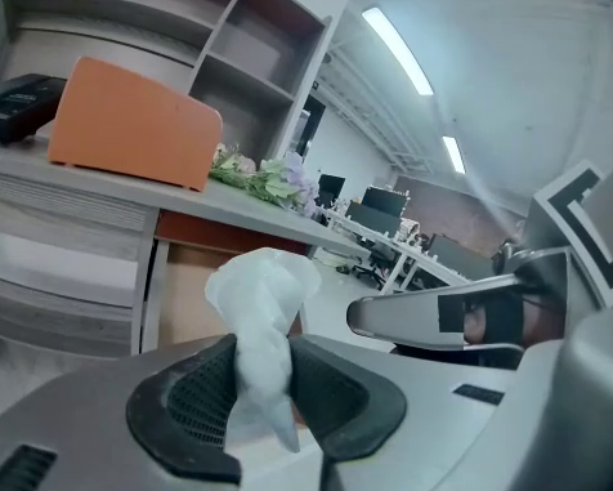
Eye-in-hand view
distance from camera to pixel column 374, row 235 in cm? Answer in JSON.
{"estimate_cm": 241}
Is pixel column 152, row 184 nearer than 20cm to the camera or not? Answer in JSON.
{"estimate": true}
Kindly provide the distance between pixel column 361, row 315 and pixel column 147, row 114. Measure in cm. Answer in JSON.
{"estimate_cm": 22}
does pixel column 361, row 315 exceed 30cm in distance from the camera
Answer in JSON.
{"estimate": false}
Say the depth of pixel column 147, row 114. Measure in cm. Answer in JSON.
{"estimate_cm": 10}
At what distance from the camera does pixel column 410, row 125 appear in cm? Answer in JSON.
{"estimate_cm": 322}
